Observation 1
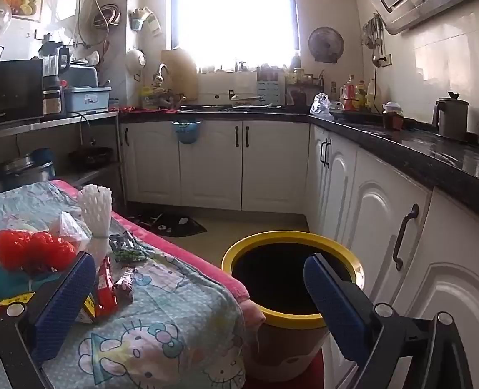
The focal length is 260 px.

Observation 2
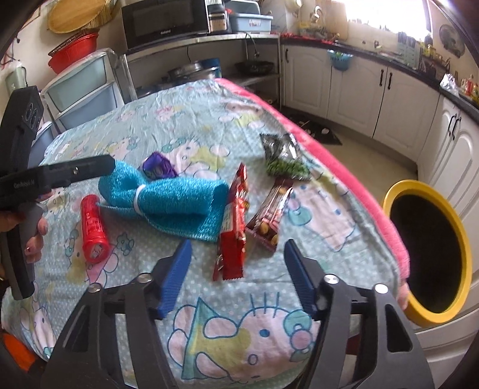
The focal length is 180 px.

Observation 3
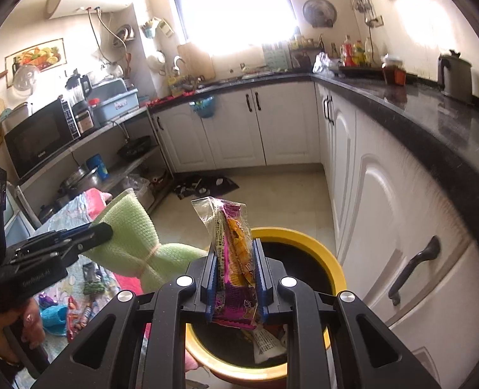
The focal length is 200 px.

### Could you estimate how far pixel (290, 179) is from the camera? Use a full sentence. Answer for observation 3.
Pixel (290, 179) sits 4.6ft from the camera.

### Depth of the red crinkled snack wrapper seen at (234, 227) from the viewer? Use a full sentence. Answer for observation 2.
The z-distance from the camera to the red crinkled snack wrapper seen at (234, 227) is 0.5ft.

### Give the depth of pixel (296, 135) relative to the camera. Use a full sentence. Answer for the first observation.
Along the camera's viewing axis, pixel (296, 135) is 4.9ft out.

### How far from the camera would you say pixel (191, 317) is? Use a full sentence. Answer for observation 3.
The camera sees pixel (191, 317) at a depth of 0.2ft.

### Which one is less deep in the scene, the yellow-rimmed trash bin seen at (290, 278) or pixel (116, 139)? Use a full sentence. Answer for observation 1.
In the comparison between the yellow-rimmed trash bin seen at (290, 278) and pixel (116, 139), the closer to the camera is the yellow-rimmed trash bin seen at (290, 278).

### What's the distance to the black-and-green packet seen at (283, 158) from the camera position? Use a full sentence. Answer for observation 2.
The black-and-green packet seen at (283, 158) has a depth from the camera of 0.6ft.

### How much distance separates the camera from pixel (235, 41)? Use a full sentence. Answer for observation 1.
Relative to the camera, pixel (235, 41) sits at a depth of 6.2ft.

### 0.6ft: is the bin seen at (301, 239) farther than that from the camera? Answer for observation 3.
Yep.

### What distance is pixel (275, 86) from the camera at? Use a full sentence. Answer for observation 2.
The distance between the lens and pixel (275, 86) is 4.5ft.

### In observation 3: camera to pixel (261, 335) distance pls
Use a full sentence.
Pixel (261, 335) sits 1.1ft from the camera.

